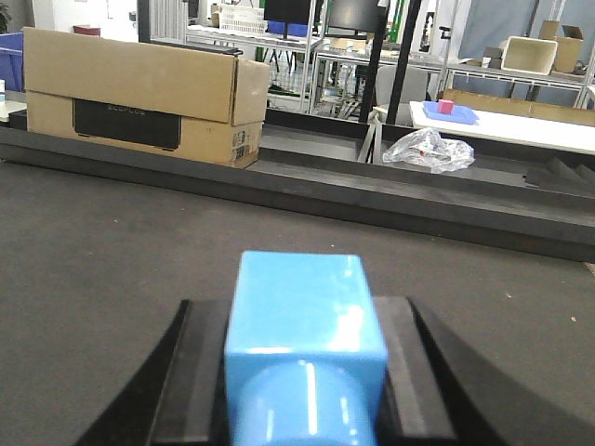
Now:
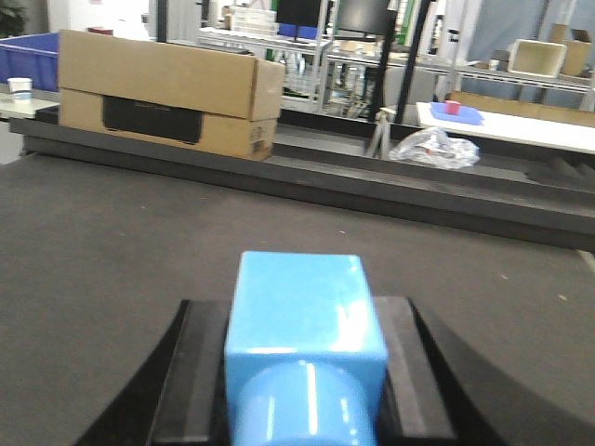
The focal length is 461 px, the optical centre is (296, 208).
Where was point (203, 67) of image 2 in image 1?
[180, 67]
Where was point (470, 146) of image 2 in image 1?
[465, 147]
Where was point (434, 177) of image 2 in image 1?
[429, 182]
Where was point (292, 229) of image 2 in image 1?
[278, 242]
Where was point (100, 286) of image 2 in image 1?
[60, 316]
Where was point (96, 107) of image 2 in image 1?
[66, 111]
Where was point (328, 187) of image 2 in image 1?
[317, 196]
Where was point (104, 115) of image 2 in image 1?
[75, 120]
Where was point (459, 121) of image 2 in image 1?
[453, 120]
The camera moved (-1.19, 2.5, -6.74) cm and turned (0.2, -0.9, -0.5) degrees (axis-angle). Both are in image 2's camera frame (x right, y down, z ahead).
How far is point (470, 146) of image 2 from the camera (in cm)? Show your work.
Same point in image 1: (465, 147)
Lens distortion: small
Corrected for the turn = (465, 147) rotated by (-0.2, 0.9, 0.5) degrees = (474, 150)
Parallax in x = 474 − 470 = 4 px, too small to triangulate
Estimated depth ≈ 160.8 cm
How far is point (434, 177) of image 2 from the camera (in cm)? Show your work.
Same point in image 1: (429, 182)
Lens distortion: small
Corrected for the turn = (429, 182) rotated by (-0.2, 0.9, 0.5) degrees = (437, 185)
Parallax in y = 185 − 177 = 8 px, too small to triangulate
Estimated depth ≈ 116.7 cm
